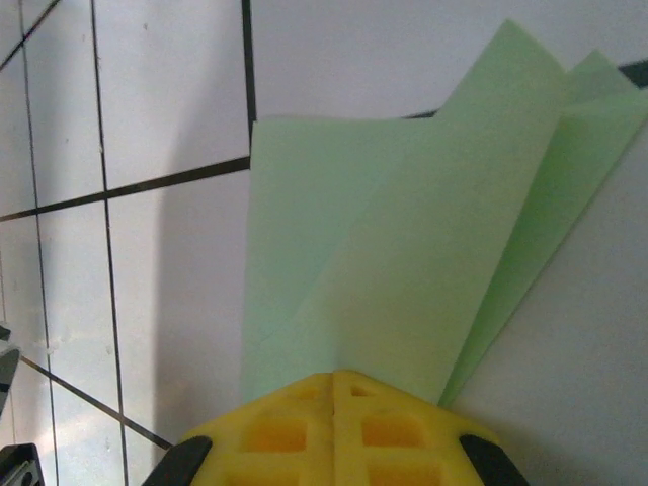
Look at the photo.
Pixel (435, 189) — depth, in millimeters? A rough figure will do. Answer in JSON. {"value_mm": 77}
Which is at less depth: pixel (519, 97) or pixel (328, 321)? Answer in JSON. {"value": "pixel (519, 97)"}
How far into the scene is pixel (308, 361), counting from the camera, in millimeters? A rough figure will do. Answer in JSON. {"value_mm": 102}
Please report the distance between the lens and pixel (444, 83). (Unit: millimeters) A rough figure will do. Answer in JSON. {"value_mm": 75}
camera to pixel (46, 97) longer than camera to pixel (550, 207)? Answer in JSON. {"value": true}
